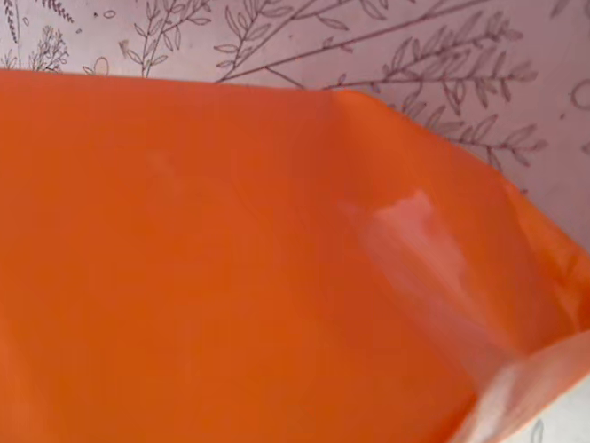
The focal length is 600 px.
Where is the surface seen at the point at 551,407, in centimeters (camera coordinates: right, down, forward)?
(5.4, 4.0, 15.9)

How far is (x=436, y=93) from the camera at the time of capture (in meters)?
0.17

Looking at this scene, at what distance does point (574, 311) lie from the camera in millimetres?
145

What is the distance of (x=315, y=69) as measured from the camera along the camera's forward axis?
0.593 ft

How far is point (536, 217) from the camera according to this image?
0.15m

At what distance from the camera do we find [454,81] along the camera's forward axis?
0.16 m

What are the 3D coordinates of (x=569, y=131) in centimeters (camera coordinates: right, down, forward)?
(5.4, -1.7, 15.3)

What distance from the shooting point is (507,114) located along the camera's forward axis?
0.16m

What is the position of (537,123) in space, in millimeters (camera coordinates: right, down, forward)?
(49, -20, 155)

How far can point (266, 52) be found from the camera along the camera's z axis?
18.9 centimetres

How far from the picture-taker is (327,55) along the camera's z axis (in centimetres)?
17.8

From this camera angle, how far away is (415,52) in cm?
16.7
